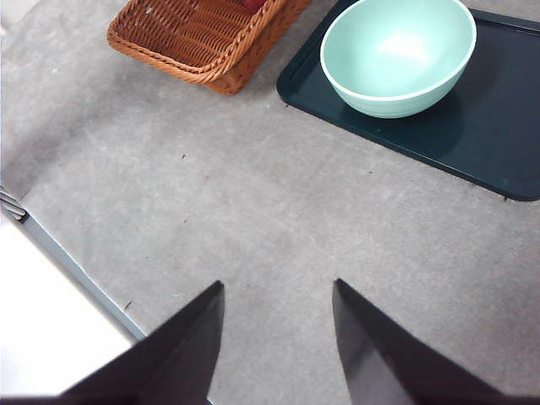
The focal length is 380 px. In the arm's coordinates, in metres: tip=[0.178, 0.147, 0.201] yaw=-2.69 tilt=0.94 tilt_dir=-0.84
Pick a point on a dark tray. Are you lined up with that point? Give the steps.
Dark tray: pixel (478, 135)
Spot straight below the gripper: (364, 362)
Offset right in the image ~ 0.112 m
Offset up in the image ~ 0.168 m
Image right, in the arm's axes = (cos(yaw), sin(yaw)) = (cos(-2.69), sin(-2.69)) = (-0.900, -0.436)
Image up, in the arm's axes = (-sin(yaw), cos(yaw)) = (0.436, -0.900)
Move = offset right * image right + offset up * image up = 0.112 * (-0.900, -0.436) + 0.168 * (0.436, -0.900) = (-0.028, -0.200) m
New position = tip + move = (0.178, 0.147) + (-0.028, -0.200) = (0.150, -0.053) m
Length of the move = sqrt((-0.028)**2 + (-0.200)**2) = 0.202 m
Lined up (within 0.02 m)? 0.202 >= 0.02, so no
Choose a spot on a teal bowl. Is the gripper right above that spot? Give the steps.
Teal bowl: pixel (394, 55)
Spot straight below the gripper: (364, 362)
Offset right in the image ~ 0.061 m
Offset up in the image ~ 0.266 m
Image right, in the arm's axes = (cos(yaw), sin(yaw)) = (cos(-2.69), sin(-2.69)) = (-0.900, -0.436)
Image up, in the arm's axes = (-sin(yaw), cos(yaw)) = (0.436, -0.900)
Move = offset right * image right + offset up * image up = 0.061 * (-0.900, -0.436) + 0.266 * (0.436, -0.900) = (0.061, -0.266) m
New position = tip + move = (0.178, 0.147) + (0.061, -0.266) = (0.239, -0.119) m
Length of the move = sqrt(0.061**2 + (-0.266)**2) = 0.273 m
Lined up (within 0.02 m)? 0.273 >= 0.02, so no
